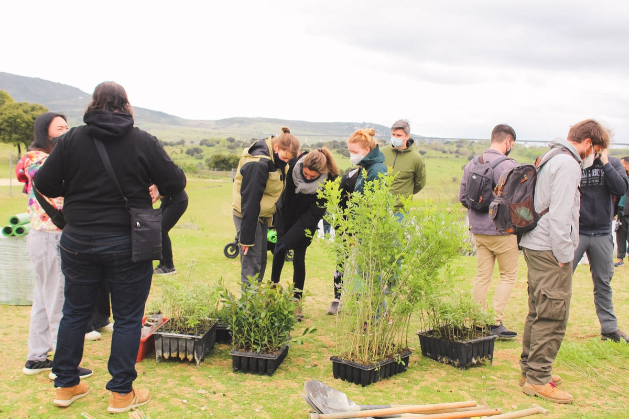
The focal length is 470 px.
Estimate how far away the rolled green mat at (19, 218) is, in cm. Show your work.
Opposite edges: (8, 221), (28, 217)
Real span ≈ 24.3 cm
Apparent span = √((28 − 8)² + (221 − 217)²) = 20 px
Distance from the camera = focal length × real span ÷ apparent span = 470 × 24.3 ÷ 20 = 571.0 cm
